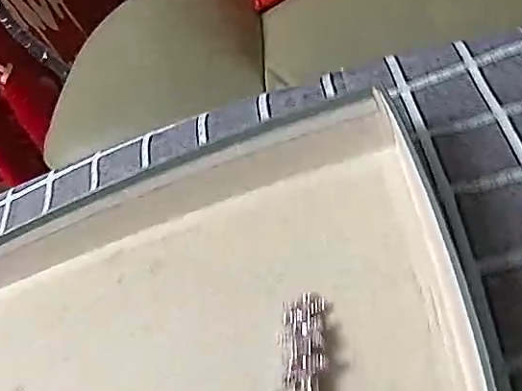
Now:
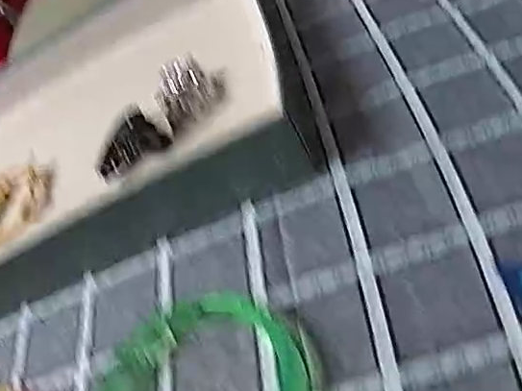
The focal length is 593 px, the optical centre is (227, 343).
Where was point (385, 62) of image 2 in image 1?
out of view
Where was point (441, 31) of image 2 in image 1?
out of view
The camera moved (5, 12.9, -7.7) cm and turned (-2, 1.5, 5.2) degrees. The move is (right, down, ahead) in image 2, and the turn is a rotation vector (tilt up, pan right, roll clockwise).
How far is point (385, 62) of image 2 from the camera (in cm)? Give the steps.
In image 1: out of view, so can't triangulate
Depth by eye ≈ 24.0 cm
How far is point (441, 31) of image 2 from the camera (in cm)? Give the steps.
In image 1: out of view, so can't triangulate
Depth by eye ≈ 23.3 cm
